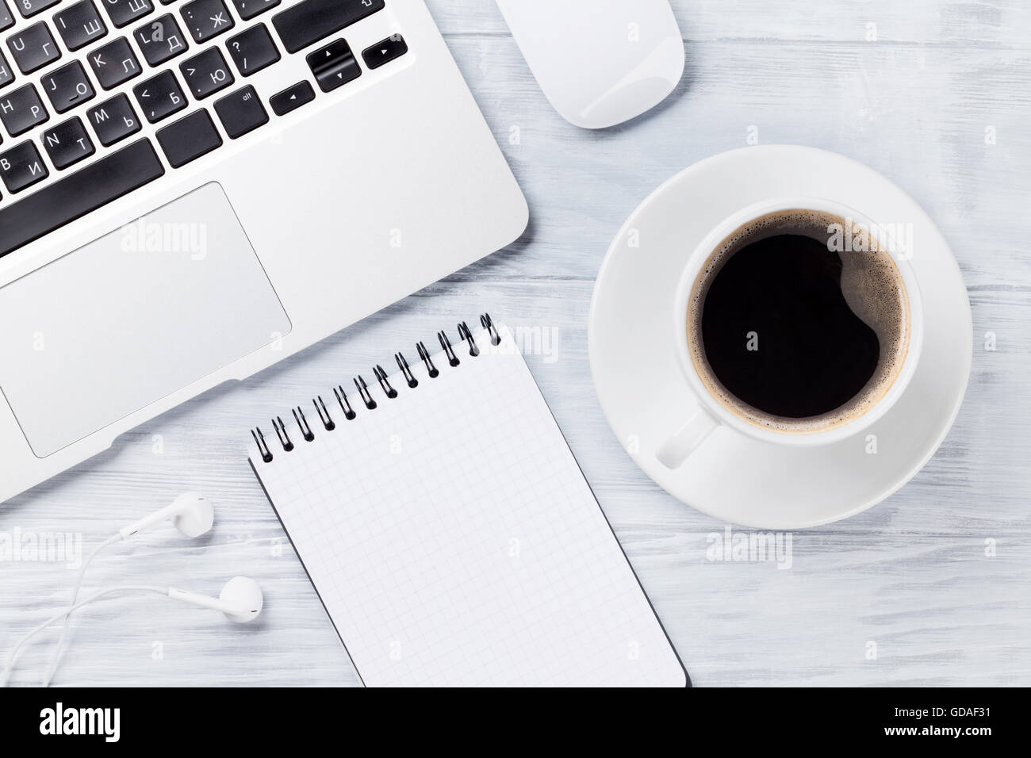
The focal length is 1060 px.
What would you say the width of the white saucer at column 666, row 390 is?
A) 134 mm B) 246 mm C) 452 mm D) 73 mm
A

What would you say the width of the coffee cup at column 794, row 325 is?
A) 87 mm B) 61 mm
A

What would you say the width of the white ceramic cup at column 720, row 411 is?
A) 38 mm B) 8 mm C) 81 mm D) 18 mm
C

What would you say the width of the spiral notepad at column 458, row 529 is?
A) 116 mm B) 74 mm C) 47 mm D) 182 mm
A

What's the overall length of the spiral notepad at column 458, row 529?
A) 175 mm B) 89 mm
A

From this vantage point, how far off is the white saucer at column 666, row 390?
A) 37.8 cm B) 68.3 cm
A

